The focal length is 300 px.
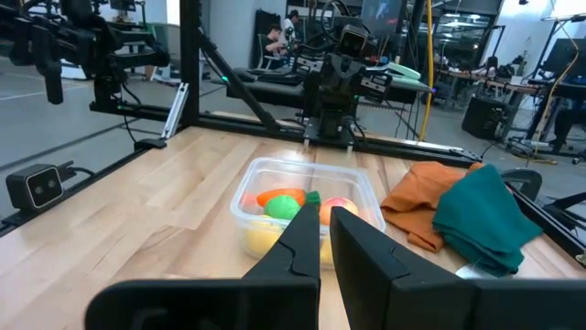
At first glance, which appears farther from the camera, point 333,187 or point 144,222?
point 333,187

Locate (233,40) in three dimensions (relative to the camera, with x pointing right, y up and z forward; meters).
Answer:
(-0.927, 2.061, 4.807)

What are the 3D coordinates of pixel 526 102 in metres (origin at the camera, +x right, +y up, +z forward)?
(3.264, 0.913, 4.087)

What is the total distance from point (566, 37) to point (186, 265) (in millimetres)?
5022

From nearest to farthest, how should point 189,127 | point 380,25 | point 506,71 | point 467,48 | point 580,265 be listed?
1. point 580,265
2. point 189,127
3. point 380,25
4. point 506,71
5. point 467,48

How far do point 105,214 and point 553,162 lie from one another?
490.1 centimetres

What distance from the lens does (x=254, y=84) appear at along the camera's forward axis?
3.572 feet

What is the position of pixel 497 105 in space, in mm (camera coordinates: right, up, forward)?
(2857, 858, 4073)

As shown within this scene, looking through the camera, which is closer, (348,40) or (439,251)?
(439,251)

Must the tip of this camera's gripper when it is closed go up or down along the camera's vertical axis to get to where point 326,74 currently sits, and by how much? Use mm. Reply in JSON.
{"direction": "up", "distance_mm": 186}

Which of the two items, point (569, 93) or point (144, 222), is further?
point (569, 93)

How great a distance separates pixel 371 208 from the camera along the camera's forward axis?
366mm

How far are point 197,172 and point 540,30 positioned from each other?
494.0 cm

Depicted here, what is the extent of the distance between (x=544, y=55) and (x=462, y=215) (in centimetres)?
466.3

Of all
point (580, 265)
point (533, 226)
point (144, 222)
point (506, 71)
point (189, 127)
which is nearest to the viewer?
point (144, 222)

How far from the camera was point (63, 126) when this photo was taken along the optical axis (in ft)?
8.961

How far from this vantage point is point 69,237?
1.117ft

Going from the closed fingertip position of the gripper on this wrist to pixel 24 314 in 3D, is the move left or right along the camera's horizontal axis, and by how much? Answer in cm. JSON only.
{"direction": "left", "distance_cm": 23.7}

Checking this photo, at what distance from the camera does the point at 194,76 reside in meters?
0.720

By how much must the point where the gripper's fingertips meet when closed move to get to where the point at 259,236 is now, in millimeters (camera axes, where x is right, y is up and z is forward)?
(-45, -57, 215)

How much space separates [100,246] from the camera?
0.335 m

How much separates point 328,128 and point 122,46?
55.7 centimetres

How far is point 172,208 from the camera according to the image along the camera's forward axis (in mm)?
420

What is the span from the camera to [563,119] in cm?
372.8

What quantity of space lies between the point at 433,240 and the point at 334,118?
1.298 ft

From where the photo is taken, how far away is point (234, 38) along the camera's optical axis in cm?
479.6

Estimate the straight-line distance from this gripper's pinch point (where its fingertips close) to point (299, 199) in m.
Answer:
0.304
